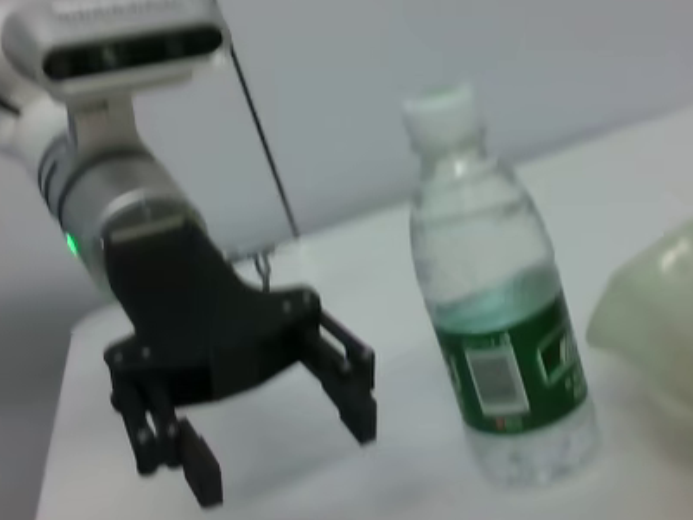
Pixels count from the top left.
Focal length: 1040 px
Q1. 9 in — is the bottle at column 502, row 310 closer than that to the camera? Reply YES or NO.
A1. NO

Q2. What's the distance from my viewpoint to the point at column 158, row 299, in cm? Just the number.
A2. 42.1

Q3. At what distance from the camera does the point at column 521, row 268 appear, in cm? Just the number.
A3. 42.8

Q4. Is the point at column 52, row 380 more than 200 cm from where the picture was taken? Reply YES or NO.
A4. NO

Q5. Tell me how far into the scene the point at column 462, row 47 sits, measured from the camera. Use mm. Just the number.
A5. 866

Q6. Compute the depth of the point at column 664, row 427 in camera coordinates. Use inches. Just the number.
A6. 18.6

